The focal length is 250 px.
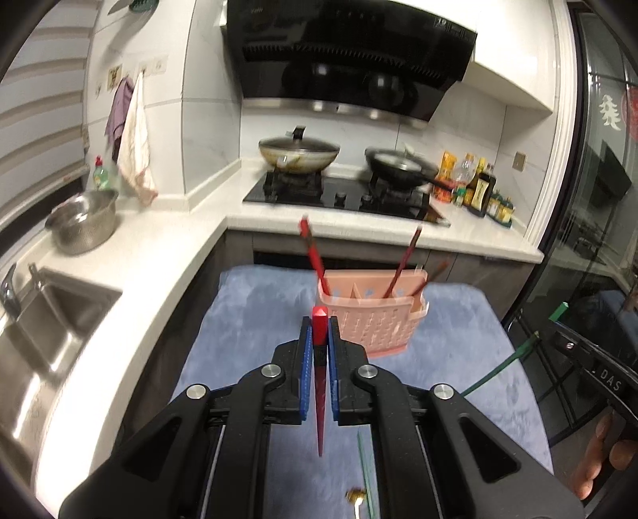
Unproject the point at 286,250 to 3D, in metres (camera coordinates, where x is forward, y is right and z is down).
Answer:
(0.783, -0.107, -0.030)

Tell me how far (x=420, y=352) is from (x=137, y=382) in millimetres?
528

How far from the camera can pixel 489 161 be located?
1.12 metres

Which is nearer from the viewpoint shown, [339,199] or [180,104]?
[180,104]

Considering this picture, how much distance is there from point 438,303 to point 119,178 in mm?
1074

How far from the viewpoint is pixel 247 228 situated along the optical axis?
0.72m

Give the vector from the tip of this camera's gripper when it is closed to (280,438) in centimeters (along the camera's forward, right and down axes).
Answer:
(15.0, -5.5, 22.1)

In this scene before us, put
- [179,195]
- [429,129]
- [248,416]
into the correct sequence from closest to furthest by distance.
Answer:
1. [248,416]
2. [179,195]
3. [429,129]

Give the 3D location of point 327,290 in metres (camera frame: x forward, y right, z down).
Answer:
(0.370, 0.013, 0.046)

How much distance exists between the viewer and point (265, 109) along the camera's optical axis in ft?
3.37

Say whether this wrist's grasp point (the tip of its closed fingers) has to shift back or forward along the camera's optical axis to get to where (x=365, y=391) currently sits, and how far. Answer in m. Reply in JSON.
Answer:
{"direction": "back", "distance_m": 0.060}

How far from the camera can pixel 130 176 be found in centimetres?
54.9

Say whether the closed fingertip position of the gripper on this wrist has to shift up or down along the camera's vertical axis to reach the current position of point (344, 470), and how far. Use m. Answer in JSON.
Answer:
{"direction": "down", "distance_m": 0.257}

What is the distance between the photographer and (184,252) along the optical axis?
51.9cm

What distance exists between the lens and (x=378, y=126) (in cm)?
106.9

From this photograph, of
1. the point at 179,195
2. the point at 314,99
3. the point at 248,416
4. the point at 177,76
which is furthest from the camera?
the point at 314,99

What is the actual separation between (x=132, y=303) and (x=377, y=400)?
1.574 ft

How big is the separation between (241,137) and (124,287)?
0.98 meters

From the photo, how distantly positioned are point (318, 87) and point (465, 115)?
0.80 meters

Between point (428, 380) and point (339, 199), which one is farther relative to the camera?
point (339, 199)

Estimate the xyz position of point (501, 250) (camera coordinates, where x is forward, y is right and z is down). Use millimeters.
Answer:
(767, 712, -34)

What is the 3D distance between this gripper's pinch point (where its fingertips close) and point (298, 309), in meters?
0.38

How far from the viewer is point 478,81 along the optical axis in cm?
84.0

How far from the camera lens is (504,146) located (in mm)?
1015

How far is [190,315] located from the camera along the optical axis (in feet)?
1.73

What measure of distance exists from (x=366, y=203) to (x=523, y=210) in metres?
0.87

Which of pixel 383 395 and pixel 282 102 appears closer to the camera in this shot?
pixel 383 395
